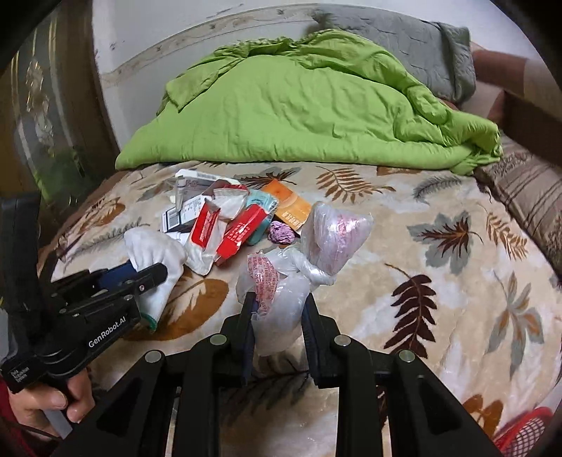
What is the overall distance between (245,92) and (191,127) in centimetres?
18.8

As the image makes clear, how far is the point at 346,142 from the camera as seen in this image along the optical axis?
459 mm

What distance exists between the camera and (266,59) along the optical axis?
0.537m

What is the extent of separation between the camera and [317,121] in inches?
19.45

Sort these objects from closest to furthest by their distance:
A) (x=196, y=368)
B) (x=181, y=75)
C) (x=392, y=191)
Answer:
(x=196, y=368) → (x=392, y=191) → (x=181, y=75)

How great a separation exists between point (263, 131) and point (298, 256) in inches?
18.86

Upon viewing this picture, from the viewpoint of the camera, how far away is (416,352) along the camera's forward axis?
0.151 metres

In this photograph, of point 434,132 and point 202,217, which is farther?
point 434,132

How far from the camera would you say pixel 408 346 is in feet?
0.522

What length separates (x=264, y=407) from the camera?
14.0 cm

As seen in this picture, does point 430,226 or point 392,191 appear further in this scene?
point 392,191

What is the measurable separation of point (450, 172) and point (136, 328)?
2.409 ft

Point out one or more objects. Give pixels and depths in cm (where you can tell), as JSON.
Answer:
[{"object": "red mesh basket", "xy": [523, 432]}, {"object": "leaf-patterned blanket", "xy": [457, 281], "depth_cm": 19.6}]

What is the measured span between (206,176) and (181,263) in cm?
15.6

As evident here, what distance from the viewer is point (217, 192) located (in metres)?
0.265

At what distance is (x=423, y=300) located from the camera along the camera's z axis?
19.1 cm

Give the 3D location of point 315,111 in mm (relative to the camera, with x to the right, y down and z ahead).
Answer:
(102, -350, 495)

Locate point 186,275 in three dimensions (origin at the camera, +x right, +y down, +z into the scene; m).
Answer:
(-0.118, 0.043, 0.260)
